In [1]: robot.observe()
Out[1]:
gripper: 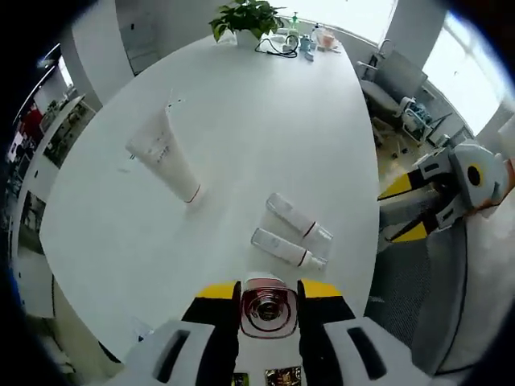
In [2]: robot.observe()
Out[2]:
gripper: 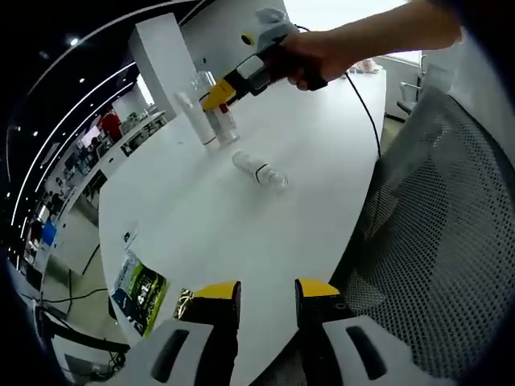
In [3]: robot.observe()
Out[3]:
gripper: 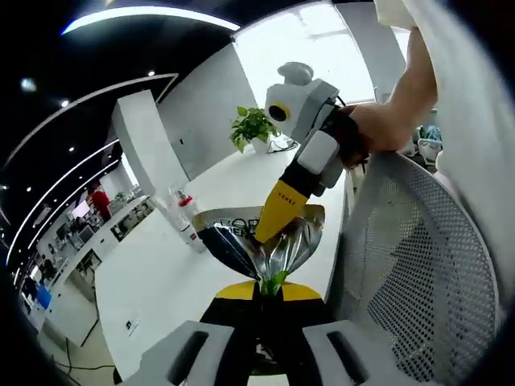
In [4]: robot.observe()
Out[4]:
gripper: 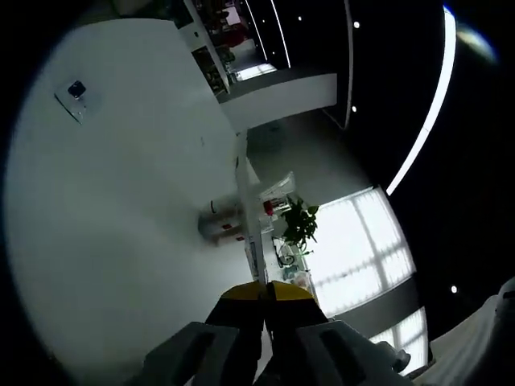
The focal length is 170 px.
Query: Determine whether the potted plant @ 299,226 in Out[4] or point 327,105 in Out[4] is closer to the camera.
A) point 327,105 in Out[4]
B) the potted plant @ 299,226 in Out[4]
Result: B
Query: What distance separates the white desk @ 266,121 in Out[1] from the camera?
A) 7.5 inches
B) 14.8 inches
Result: B
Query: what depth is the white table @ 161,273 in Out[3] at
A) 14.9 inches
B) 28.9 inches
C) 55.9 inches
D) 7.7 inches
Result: A
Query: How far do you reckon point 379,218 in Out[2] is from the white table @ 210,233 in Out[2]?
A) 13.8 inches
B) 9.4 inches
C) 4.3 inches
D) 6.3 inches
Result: B
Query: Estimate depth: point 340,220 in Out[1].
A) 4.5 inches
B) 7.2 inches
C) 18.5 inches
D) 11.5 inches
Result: D
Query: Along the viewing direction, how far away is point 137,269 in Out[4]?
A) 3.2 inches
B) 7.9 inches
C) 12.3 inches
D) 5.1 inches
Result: D
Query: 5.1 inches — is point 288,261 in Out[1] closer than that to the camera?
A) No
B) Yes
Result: A
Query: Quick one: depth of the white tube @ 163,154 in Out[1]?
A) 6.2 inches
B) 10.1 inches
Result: A
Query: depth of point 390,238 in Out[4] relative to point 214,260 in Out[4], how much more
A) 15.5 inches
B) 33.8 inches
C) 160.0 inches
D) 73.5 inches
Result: D
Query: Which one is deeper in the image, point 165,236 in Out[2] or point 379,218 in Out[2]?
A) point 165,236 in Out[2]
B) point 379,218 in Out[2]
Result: A
